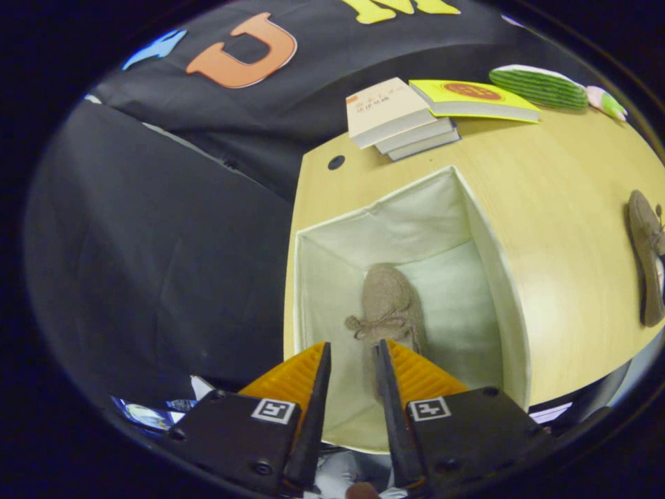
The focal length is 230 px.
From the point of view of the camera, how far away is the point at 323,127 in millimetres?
676

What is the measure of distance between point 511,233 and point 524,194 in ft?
0.30

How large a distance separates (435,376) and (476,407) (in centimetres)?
3.6

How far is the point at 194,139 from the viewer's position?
0.68 metres

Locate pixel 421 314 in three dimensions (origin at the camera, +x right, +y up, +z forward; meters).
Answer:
(0.126, -0.106, 0.294)

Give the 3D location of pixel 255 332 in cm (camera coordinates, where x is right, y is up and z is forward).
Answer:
(-32.4, -38.2, 83.8)

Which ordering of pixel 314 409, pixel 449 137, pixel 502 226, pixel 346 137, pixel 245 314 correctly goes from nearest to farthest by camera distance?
pixel 314 409, pixel 502 226, pixel 449 137, pixel 346 137, pixel 245 314

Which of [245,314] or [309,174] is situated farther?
[245,314]

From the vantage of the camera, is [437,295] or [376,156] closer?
[437,295]

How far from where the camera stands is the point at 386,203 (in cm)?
21.5

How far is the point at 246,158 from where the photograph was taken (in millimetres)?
805

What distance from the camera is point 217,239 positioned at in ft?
2.52

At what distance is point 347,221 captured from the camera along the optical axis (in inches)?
9.44

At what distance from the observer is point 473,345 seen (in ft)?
0.76

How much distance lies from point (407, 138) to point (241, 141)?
638mm

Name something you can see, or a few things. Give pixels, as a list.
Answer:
- yellow book [471,99]
- wooden table [568,180]
- cream fabric storage box [493,277]

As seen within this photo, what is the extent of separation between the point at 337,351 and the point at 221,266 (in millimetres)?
683

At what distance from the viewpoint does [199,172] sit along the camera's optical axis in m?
0.70
